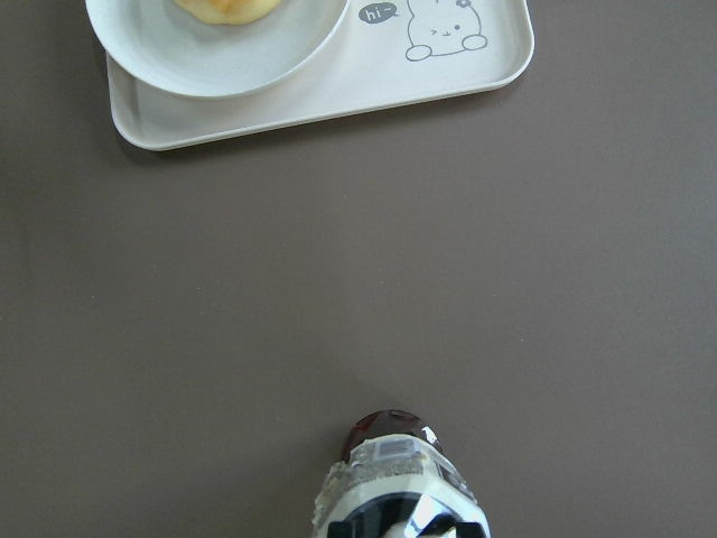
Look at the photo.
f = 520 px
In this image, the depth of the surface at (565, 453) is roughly 13.3 in.
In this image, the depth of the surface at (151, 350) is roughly 14.3 in.
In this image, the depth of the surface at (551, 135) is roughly 14.4 in.
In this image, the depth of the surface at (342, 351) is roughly 14.0 in.
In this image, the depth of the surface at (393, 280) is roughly 14.2 in.
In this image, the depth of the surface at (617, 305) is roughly 13.7 in.
